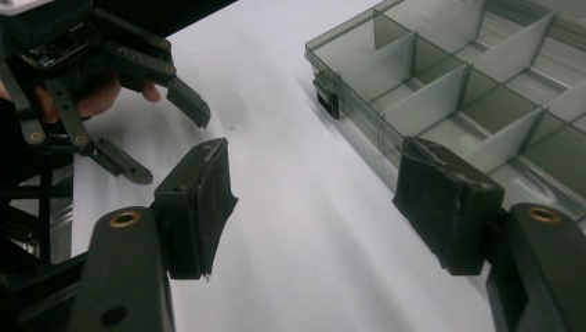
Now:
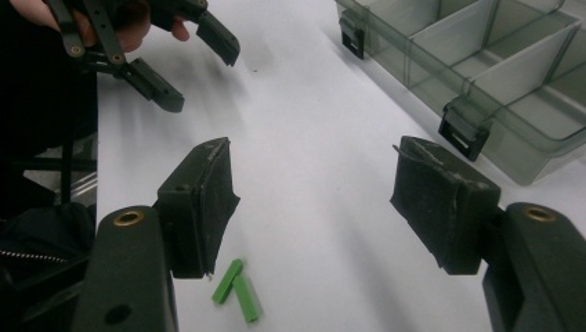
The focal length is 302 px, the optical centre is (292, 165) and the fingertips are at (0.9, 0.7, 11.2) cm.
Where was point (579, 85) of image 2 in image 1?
[546, 153]
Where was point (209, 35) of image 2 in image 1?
[178, 100]
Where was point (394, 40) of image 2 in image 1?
[367, 113]
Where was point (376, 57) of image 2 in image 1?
[351, 116]
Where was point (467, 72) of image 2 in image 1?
[443, 136]
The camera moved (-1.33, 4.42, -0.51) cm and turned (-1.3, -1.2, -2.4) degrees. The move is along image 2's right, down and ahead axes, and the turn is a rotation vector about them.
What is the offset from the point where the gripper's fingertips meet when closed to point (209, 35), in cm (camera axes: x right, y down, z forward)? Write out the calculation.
In image 1: (178, 100)
Lens distortion: small
With the camera's turn undone = (178, 100) rotated by (1.3, 1.2, 2.4) degrees = (188, 89)
Shift in y = 89 - 35 = 54 px
Pixels from centre = 89 - 165 = -76 px
Depth = (focal length · move down - pixels from centre · move ahead) / shift = (302 · 4.42 - (-76) · (-0.51)) / 54 = (1334.84 - 38.76) / 54 = 1296.08 / 54 = 24.0 cm
Right of the camera = (x - centre x) · depth / focal length = (209 - 292) · 24.0 / 302 = -6.6 cm
Down from the camera = (y - centre y) · depth / focal length = (35 - 165) · 24.0 / 302 = -10.3 cm
From the fingertips = (right, down, depth) - fingertips = (-6.6, -10.3, 24.0) - (0.9, 0.7, 11.2) = (-7.5, -11.0, 12.8) cm
Between the fingers? no
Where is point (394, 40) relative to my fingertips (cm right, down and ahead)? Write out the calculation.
In image 1: (367, 113)
Lens distortion: small
With the camera's turn undone = (367, 113) rotated by (1.3, 1.2, 2.4) degrees = (376, 109)
Shift in y = 109 - 40 = 69 px
Pixels from centre = 109 - 165 = -56 px
Depth = (focal length · move down - pixels from centre · move ahead) / shift = (302 · 4.42 - (-56) · (-0.51)) / 69 = (1334.84 - 28.56) / 69 = 1306.28 / 69 = 18.9 cm
Right of the camera = (x - centre x) · depth / focal length = (394 - 292) · 18.9 / 302 = 6.4 cm
Down from the camera = (y - centre y) · depth / focal length = (40 - 165) · 18.9 / 302 = -7.8 cm
From the fingertips = (right, down, depth) - fingertips = (6.4, -7.8, 18.9) - (0.9, 0.7, 11.2) = (5.5, -8.5, 7.7) cm
Between the fingers? no
